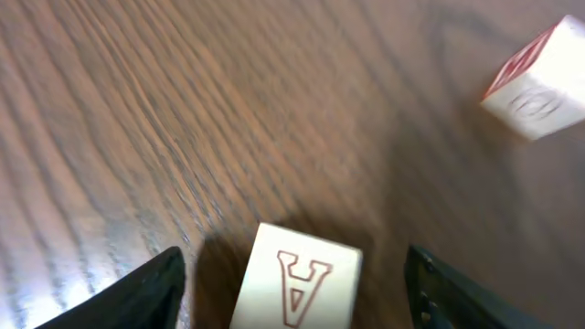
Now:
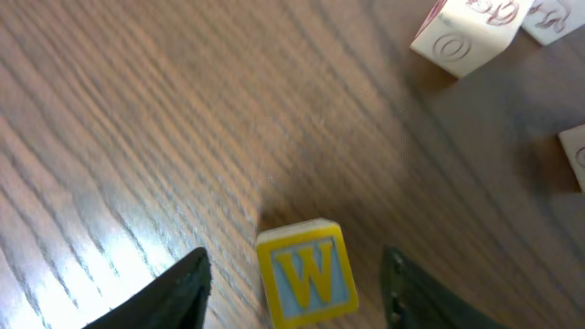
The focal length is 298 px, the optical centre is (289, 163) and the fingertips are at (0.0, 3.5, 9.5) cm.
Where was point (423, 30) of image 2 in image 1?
[500, 88]
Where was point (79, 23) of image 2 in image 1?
[143, 37]
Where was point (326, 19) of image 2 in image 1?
[398, 67]
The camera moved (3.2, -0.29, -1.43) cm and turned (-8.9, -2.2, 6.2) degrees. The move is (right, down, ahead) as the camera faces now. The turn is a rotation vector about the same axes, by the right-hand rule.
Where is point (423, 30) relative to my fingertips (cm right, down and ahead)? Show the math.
In image 1: (500, 88)
Lens distortion: small
Without the rotation = (500, 88) rotated by (8.9, 2.2, -6.2) degrees = (518, 8)
Parallax in x = 518 − 423 = 95 px
Pixels from centre = 518 − 289 = 229 px
Depth = (focal length × move right − pixels from centre × move ahead) ÷ parallax = (298 × 3.2 − 229 × (-1.43)) ÷ 95 = (953.6 − (-327.47)) ÷ 95 = 1281.07 ÷ 95 = 13.5 cm
Right of the camera = (x − centre x) × depth ÷ focal length = (423 − 289) × 13.5 ÷ 298 = 6.1 cm
Down from the camera = (y − centre y) × depth ÷ focal length = (30 − 163) × 13.5 ÷ 298 = -6.0 cm
Offset = (right, down, depth) − fingertips = (6.1, -6.0, 13.5) − (0.0, 3.5, 9.5) = (6.1, -9.5, 4.0) cm
Between the fingers? no
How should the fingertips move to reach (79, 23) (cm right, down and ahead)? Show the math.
In image 1: (143, 37)
Lens distortion: small
Without the rotation = (143, 37) rotated by (8.9, 2.2, -6.2) degrees = (130, -1)
Parallax in x = 130 − 79 = 51 px
Pixels from centre = 130 − 289 = -159 px
Depth = (focal length × move right − pixels from centre × move ahead) ÷ parallax = (298 × 3.2 − (-159) × (-1.43)) ÷ 51 = (953.6 − 227.37) ÷ 51 = 726.23 ÷ 51 = 14.2 cm
Right of the camera ≈ -10.2 cm
Down from the camera ≈ -6.8 cm
Offset = (right, down, depth) − fingertips = (-10.2, -6.8, 14.2) − (0.0, 3.5, 9.5) = (-10.2, -10.3, 4.7) cm
Between the fingers? no
